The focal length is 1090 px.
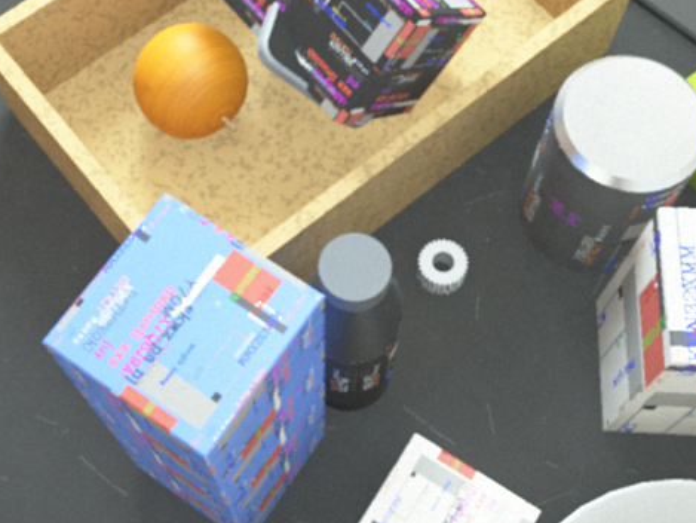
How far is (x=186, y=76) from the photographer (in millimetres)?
576

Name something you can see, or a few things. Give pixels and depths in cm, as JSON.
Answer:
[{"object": "gear", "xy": [445, 256], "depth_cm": 60.0}]

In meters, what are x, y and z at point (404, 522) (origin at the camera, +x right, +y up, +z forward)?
(0.025, -0.114, 0.481)

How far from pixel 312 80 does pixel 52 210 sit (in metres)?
0.179

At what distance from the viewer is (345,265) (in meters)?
0.448

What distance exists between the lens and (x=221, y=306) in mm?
375

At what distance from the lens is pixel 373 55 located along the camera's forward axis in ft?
1.708

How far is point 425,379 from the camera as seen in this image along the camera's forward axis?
58.3cm

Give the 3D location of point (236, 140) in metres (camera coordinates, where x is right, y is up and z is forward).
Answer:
(-0.065, 0.071, 0.632)

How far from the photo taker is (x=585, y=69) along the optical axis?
53.1 cm

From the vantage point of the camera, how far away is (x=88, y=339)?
0.369 m

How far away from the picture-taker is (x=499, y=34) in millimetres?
662
